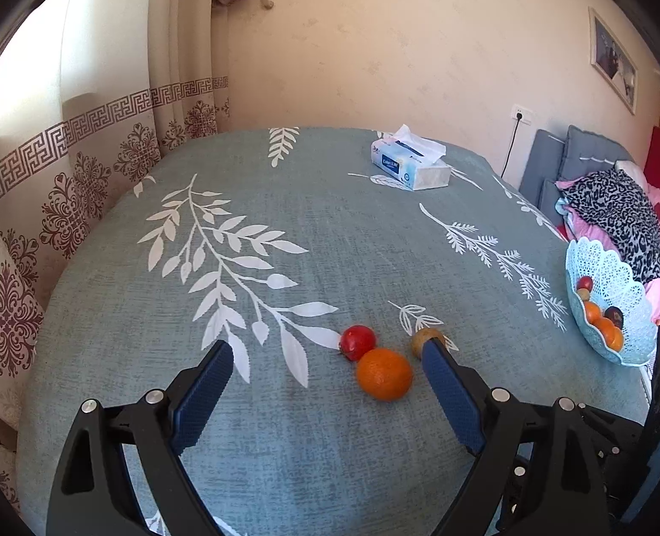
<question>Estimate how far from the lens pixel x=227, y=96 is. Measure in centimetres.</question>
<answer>86.9 cm</answer>
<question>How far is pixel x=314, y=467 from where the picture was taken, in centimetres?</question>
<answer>13.1 cm</answer>
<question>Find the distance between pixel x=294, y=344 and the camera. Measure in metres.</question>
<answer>0.200 m</answer>
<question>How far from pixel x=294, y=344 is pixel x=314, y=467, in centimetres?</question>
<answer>9.8 cm</answer>
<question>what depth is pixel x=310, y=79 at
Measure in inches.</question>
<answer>35.9 in</answer>
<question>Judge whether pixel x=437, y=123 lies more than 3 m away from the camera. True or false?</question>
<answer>false</answer>
